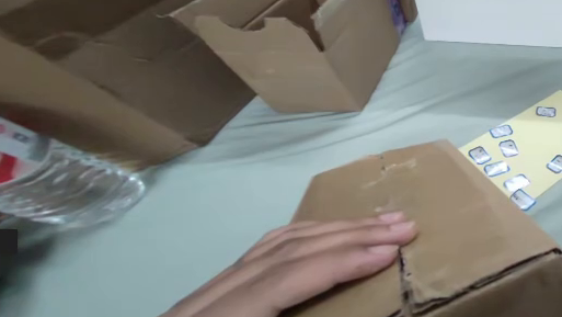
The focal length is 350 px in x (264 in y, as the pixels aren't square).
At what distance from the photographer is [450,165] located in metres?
0.245

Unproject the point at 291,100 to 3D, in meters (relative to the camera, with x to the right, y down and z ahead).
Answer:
(-0.002, -0.090, 0.514)

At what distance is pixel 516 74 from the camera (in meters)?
0.446

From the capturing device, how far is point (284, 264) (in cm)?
16.7

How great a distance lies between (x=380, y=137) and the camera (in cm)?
47.2

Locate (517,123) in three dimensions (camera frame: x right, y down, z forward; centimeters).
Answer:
(25.5, -3.6, 39.2)

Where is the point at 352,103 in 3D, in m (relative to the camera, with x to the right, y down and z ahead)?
(0.066, -0.082, 0.491)

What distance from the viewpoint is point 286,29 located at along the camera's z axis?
381mm

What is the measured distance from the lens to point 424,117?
1.527ft

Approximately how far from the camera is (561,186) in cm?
32.3

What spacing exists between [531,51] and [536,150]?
0.838ft

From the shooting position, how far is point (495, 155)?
0.382 meters

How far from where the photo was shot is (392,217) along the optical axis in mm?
186

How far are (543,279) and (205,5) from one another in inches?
17.51
